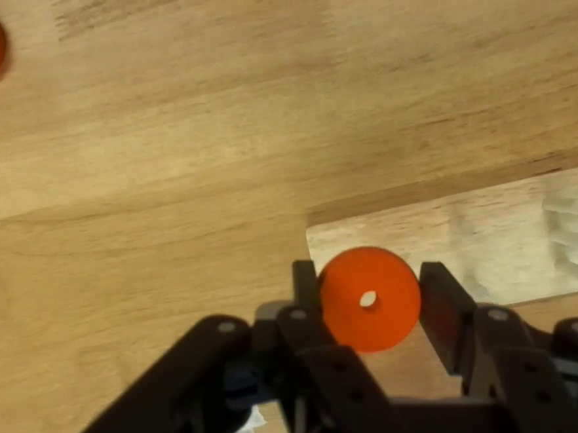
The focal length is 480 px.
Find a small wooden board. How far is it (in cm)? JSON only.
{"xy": [504, 223], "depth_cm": 21.4}
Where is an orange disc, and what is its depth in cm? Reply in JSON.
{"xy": [369, 327], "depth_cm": 16.3}
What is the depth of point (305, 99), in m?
0.23
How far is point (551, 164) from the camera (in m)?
0.22
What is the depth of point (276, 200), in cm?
23.6
